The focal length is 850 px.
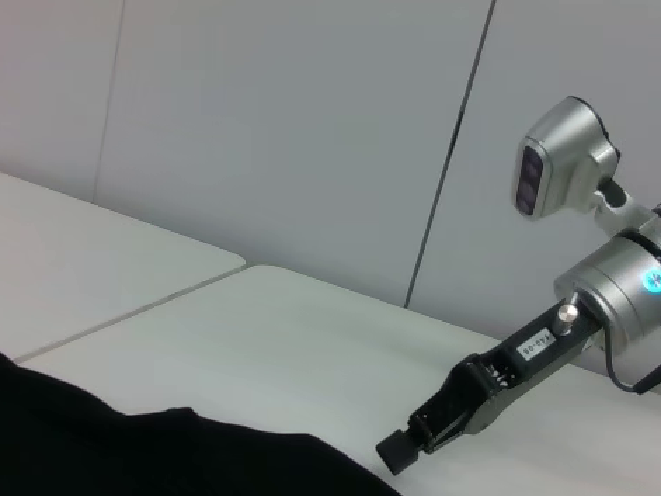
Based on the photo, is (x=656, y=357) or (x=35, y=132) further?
(x=35, y=132)

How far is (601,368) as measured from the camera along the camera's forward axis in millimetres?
844

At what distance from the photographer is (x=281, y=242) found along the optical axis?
3.048 feet

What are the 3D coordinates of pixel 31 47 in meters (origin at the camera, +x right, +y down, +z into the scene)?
(-0.336, -0.226, 0.960)

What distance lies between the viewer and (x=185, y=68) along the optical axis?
92.0 centimetres

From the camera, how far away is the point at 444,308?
35.22 inches

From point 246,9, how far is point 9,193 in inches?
12.66

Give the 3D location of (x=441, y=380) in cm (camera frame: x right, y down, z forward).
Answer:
(9.0, 10.7, 69.9)

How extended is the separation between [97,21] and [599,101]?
1.732 ft

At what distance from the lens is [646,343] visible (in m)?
0.83

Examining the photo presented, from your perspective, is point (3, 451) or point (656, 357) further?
point (656, 357)

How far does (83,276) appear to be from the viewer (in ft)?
2.39

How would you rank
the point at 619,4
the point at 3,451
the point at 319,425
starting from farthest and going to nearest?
1. the point at 619,4
2. the point at 319,425
3. the point at 3,451

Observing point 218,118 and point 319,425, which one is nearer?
point 319,425

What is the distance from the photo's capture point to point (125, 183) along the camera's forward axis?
0.97 m

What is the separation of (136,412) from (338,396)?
0.16m

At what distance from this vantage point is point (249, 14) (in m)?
0.89

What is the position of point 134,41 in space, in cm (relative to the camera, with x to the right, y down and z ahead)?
(-21.3, -22.4, 93.0)

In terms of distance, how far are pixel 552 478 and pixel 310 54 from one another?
0.50 m

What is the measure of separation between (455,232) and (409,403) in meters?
0.29

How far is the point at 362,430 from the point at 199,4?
1.728 feet

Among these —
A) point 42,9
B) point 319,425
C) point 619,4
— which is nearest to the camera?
point 319,425

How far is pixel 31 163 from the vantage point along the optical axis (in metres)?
0.99
